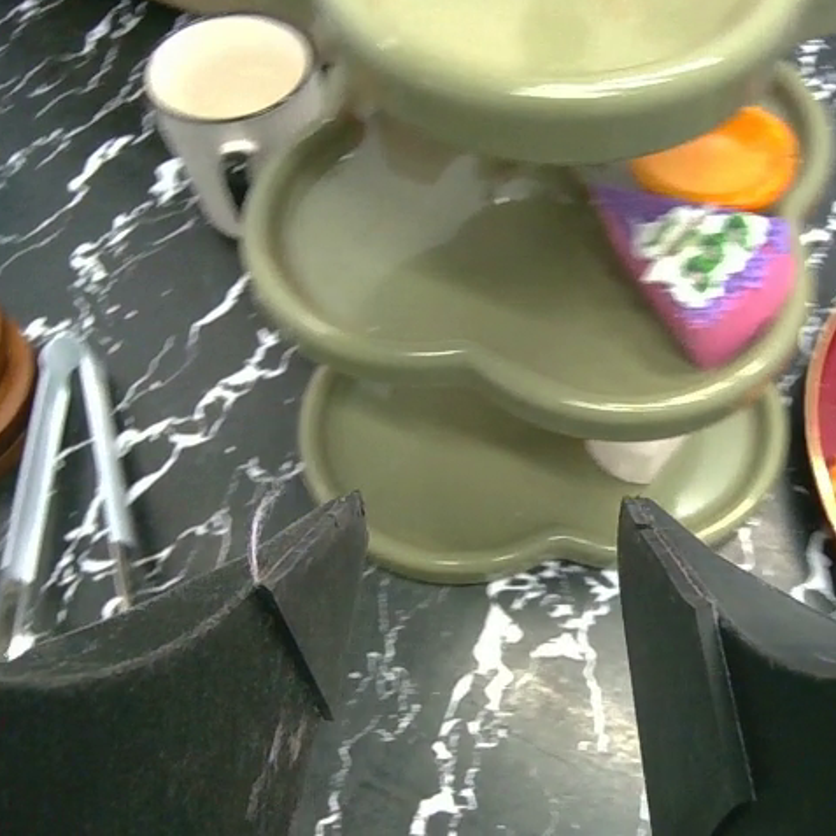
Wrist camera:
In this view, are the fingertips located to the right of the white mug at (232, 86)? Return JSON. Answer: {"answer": true}
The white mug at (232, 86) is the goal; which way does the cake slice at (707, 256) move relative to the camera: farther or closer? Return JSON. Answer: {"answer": "farther"}
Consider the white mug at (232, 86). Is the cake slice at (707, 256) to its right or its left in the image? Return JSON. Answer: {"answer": "right"}
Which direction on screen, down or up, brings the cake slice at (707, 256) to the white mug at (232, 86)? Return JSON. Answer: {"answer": "up"}
